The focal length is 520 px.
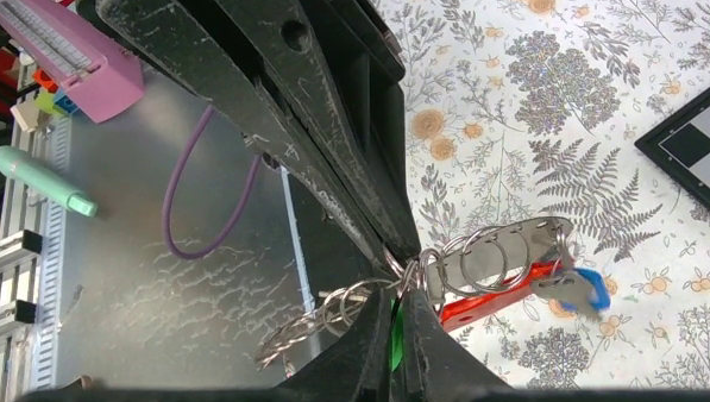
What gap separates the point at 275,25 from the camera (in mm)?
159

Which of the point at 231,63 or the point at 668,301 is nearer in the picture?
the point at 231,63

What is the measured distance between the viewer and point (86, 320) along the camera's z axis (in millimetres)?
658

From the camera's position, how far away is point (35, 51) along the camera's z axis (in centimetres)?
73.9

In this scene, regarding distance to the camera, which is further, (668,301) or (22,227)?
(22,227)

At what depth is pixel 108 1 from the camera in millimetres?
156

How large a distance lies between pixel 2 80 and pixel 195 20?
256.2 cm

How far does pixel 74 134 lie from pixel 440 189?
606 millimetres

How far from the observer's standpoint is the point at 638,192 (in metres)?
0.465

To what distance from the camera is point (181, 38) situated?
16.3cm

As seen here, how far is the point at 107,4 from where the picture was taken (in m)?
0.156

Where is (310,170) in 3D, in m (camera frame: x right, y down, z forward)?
(-0.014, -0.010, 0.174)

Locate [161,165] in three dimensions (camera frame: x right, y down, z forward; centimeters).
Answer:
(-26.3, -4.6, 73.2)

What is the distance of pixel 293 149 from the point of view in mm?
174

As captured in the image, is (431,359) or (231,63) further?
(231,63)

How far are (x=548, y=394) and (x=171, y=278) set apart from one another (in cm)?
65.0

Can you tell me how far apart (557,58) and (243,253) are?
1.377 ft
